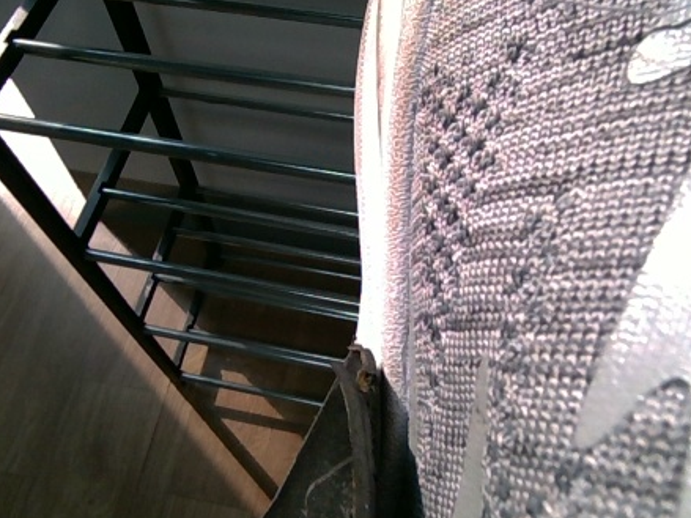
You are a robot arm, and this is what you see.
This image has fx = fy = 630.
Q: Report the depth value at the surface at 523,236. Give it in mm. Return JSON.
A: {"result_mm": 72}
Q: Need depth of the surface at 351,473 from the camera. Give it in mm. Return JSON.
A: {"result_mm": 71}
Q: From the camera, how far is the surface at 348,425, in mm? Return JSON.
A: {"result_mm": 78}
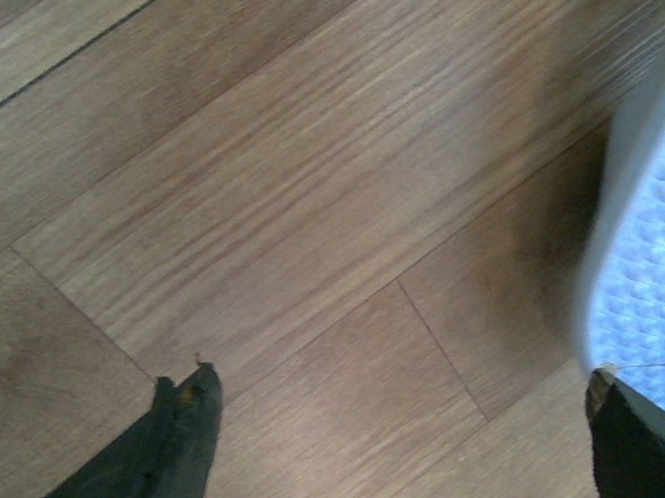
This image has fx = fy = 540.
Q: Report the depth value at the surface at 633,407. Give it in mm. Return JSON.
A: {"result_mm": 81}
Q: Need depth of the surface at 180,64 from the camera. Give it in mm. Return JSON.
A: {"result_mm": 184}
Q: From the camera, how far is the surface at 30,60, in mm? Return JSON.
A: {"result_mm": 171}
